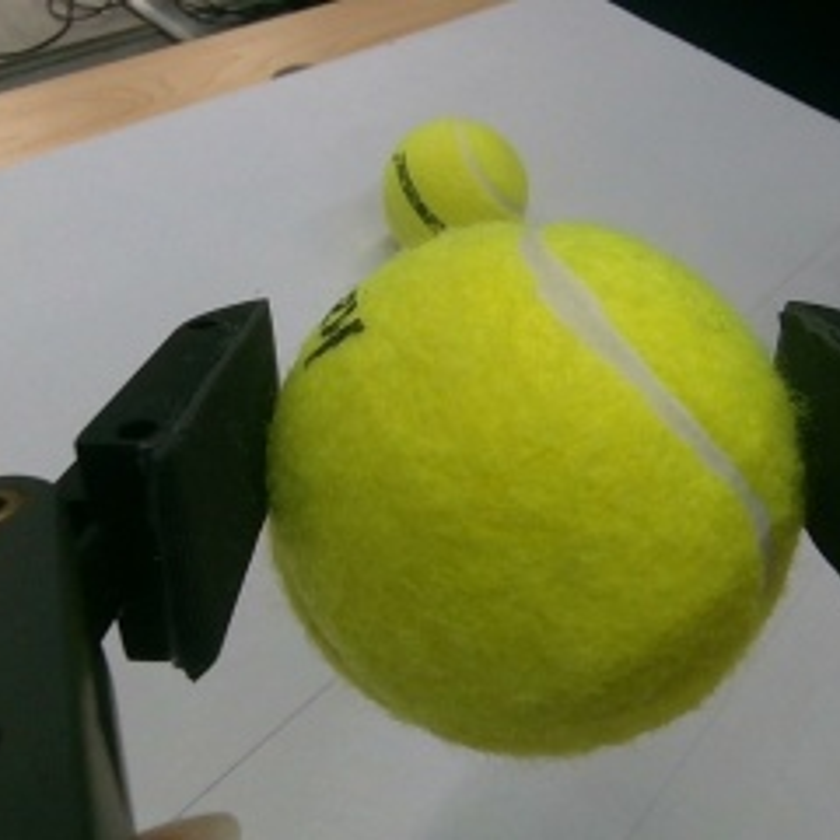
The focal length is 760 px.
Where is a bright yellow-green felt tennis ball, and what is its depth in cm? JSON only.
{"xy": [533, 463], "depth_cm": 6.5}
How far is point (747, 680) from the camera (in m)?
0.253
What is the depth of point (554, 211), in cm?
40.3
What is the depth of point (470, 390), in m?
0.067
